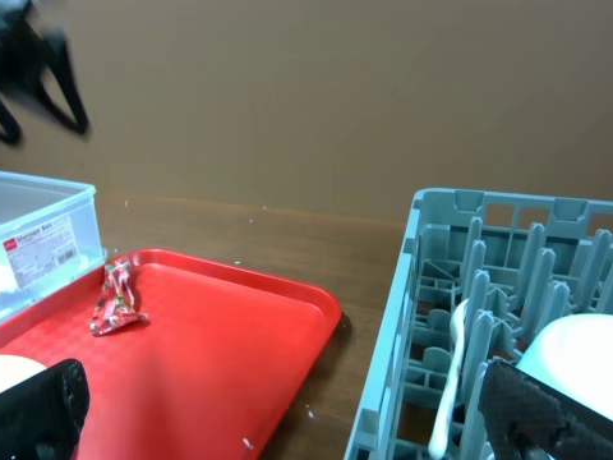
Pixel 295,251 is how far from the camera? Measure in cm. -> 55.1 cm
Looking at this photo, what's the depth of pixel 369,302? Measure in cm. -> 44.5 cm
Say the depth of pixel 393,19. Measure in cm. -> 52.9 cm
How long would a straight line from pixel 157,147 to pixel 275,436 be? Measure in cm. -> 56.8 cm
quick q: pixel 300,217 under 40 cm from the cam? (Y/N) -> N
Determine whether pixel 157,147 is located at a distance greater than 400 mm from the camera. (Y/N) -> Y
